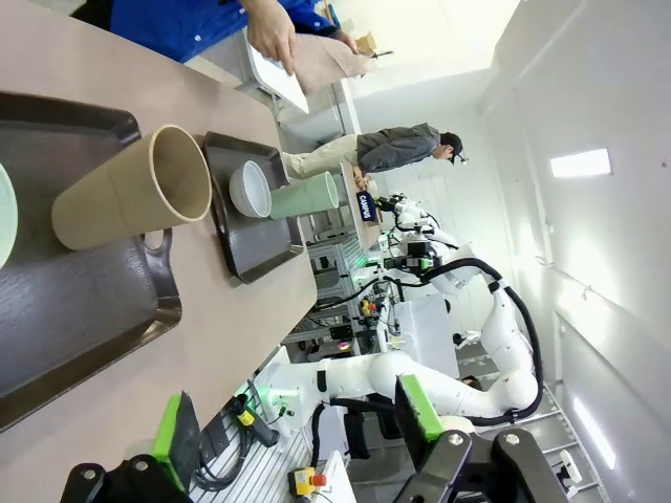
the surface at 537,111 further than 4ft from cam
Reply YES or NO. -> YES.
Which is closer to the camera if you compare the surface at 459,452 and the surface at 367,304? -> surface at 459,452
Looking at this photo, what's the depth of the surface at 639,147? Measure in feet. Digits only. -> 5.2
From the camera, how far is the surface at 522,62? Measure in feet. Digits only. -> 9.2
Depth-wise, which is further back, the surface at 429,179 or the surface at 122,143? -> surface at 429,179
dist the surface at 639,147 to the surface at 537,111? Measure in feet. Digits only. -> 4.9
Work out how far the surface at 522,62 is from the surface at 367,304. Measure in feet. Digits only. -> 8.5
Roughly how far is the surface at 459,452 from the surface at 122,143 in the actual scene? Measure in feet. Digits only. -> 1.7
